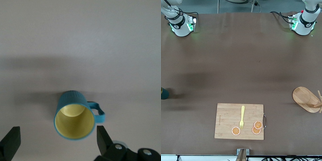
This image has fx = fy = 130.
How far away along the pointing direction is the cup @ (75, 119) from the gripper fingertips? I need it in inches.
6.5in

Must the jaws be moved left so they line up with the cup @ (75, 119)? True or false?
false

